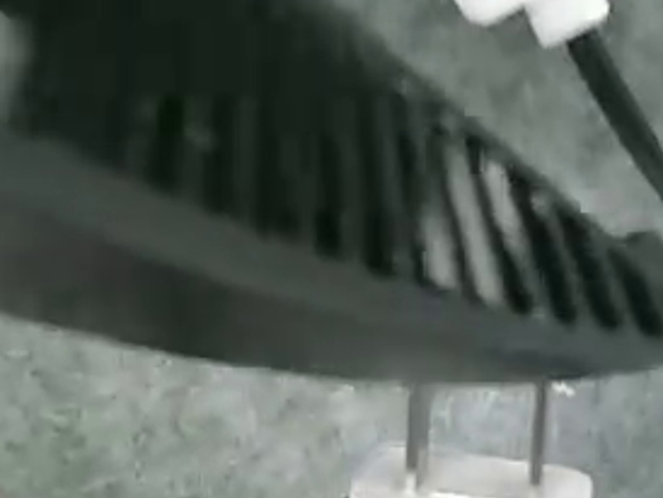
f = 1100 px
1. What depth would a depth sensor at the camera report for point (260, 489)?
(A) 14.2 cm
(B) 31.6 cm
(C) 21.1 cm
(C)
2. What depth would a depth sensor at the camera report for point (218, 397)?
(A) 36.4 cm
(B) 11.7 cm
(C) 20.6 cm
(C)
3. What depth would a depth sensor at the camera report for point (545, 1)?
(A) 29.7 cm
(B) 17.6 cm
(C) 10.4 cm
(B)
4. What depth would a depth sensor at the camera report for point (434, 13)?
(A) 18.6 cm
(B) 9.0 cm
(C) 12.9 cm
(A)
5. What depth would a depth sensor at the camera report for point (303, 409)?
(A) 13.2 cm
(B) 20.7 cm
(B)
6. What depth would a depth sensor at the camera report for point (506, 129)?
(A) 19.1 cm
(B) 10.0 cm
(A)
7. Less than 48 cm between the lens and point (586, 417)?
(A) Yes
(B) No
(A)
